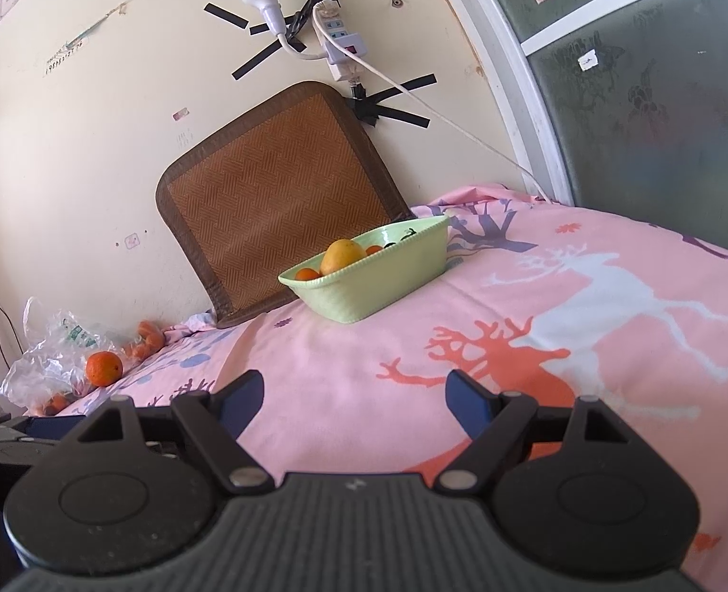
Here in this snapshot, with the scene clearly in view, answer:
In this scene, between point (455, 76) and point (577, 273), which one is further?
point (455, 76)

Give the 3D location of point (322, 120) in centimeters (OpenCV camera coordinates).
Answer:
(-6.8, -29.5, 54.4)

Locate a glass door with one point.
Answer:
(646, 105)

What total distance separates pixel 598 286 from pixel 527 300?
5.6cm

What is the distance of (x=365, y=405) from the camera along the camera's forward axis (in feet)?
0.696

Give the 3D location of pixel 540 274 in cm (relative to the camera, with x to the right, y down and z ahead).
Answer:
(14.8, -1.8, 27.2)

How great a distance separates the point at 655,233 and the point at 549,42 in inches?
13.07

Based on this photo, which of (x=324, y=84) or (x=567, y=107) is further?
(x=324, y=84)

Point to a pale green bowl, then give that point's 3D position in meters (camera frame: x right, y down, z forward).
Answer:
(376, 291), at (0.011, -0.004, 0.330)

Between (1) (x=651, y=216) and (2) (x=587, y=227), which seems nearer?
(2) (x=587, y=227)

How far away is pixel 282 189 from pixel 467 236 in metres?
0.318

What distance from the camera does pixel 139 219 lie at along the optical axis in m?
0.577

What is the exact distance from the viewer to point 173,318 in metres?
0.643

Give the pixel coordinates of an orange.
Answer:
[103,369]

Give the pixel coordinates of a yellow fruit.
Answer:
(343, 256)

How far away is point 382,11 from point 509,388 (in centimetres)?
66.9

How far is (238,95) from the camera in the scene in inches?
20.98

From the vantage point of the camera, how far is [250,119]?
53.6 centimetres

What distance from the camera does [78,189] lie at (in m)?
0.539

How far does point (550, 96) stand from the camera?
441 mm

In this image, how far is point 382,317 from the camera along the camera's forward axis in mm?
321
